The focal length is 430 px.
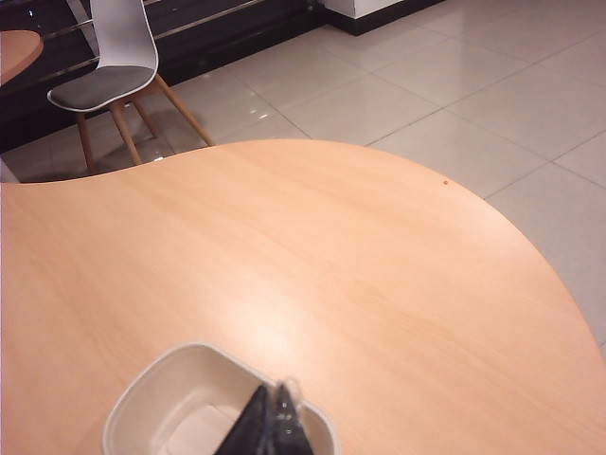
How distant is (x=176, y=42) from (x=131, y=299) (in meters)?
2.84

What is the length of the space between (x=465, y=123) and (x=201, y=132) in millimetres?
1327

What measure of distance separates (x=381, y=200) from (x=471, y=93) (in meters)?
1.92

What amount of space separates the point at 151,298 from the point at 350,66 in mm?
2501

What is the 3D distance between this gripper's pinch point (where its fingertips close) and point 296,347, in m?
0.34

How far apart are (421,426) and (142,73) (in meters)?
1.97

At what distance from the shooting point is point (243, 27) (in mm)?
3098

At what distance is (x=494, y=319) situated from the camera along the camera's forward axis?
1.314ft

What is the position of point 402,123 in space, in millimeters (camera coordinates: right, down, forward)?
(466, -505, 2128)

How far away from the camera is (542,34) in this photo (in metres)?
2.52

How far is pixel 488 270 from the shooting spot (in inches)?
17.41

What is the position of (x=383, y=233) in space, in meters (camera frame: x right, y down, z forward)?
(0.090, 0.009, 0.511)

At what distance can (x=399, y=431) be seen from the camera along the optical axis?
34.6 centimetres

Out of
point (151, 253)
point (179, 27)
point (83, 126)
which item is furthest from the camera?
point (179, 27)

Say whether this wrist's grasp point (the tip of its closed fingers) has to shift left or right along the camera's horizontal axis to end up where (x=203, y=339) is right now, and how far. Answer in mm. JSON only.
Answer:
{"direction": "left", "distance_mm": 100}

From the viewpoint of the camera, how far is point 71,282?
0.55 metres

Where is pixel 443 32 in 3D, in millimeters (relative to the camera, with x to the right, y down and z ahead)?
(879, -1257, 2816)

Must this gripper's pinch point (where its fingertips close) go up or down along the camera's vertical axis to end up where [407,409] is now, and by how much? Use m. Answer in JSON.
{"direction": "down", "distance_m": 0.115}

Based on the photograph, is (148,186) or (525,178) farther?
(525,178)

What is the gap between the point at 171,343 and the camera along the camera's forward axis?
45.2 cm

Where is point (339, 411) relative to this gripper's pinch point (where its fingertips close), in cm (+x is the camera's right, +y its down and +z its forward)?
(3.5, 12.0, 27.1)

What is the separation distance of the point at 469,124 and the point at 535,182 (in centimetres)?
49.4

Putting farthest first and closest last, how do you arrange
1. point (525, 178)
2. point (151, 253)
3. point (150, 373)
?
point (525, 178), point (151, 253), point (150, 373)

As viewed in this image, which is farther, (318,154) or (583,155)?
(583,155)

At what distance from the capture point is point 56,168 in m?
2.35

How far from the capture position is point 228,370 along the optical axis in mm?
382

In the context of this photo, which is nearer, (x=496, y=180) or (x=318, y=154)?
(x=318, y=154)
